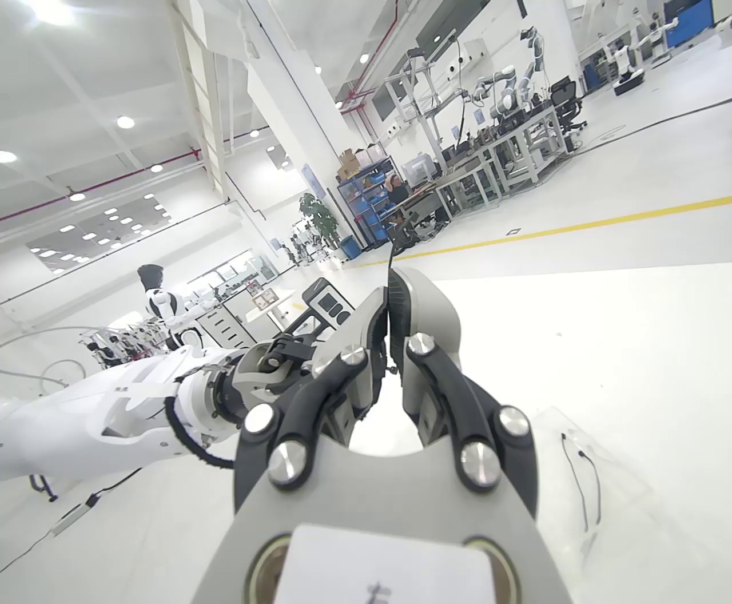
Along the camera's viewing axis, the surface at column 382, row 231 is 5.15 m out.
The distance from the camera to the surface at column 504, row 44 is 4.32 m.
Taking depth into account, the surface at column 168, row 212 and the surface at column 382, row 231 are 5.14 m apart.
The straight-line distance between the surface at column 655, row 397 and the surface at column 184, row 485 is 2.62 m.
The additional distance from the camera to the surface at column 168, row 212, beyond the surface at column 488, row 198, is 1.91 m.
